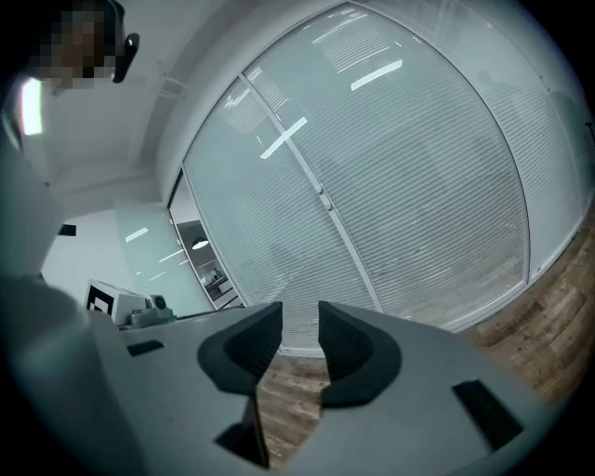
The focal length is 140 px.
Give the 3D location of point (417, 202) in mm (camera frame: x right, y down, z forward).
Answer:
(589, -169, 559)

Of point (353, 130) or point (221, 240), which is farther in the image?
point (221, 240)

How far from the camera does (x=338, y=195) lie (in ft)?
2.37

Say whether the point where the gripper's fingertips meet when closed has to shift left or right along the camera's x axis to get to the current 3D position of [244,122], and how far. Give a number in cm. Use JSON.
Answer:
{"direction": "left", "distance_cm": 39.2}

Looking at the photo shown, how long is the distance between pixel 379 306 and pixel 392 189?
0.68m

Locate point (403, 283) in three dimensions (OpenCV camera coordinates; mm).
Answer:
(591, 264, 664)

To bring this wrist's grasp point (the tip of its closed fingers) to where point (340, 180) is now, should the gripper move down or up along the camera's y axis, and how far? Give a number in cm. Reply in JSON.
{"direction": "up", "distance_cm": 34.9}

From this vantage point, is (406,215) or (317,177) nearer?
(406,215)

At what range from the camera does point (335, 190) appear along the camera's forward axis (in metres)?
0.72

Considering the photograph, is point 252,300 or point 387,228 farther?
point 252,300

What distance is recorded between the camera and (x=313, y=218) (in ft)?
2.66

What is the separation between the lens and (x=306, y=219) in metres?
0.83

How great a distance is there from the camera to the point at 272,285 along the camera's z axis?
3.523ft

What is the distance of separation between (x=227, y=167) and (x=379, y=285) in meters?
1.37

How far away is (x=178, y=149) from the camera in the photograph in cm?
124.5

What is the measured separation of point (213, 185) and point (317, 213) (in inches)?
38.86

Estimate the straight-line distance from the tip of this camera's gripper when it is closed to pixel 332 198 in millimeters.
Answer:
711

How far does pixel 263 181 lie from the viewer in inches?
35.21

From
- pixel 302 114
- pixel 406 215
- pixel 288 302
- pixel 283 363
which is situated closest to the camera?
pixel 406 215

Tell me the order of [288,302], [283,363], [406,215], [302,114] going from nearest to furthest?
[406,215]
[302,114]
[288,302]
[283,363]

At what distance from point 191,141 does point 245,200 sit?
1.09 m

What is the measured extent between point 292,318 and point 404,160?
4.332ft

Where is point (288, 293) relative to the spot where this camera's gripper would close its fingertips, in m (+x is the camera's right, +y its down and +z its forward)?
(-0.067, 0.381, 0.917)

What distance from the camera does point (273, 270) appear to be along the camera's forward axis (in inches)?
40.55

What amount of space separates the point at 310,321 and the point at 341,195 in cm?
94.7

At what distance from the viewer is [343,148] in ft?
2.14

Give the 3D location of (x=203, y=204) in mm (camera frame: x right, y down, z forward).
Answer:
(-956, -316, 1237)
